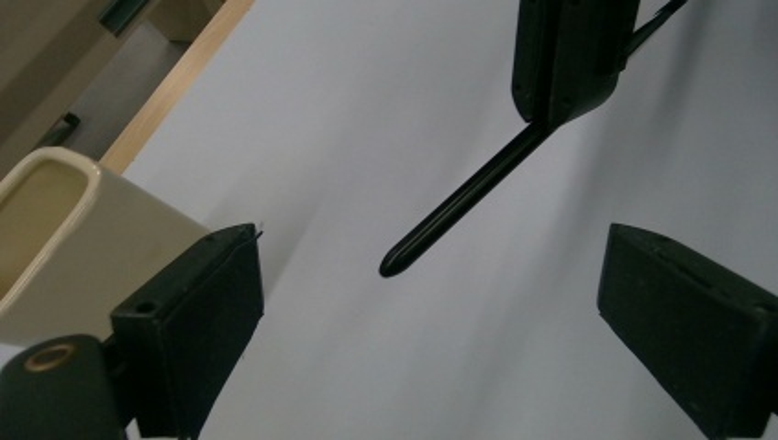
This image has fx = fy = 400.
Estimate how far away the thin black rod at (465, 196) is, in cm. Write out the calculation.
Physical size: about 7.0 cm
Edges: (381, 275), (544, 124)
Apparent size = sqrt((544 - 381)^2 + (275 - 124)^2) = 222 px
Distance from the camera = focal length * physical size / apparent size = 400 * 7.0 / 222 = 12.6 cm
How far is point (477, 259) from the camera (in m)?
0.21
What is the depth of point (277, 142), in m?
0.31
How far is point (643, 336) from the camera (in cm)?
8.3
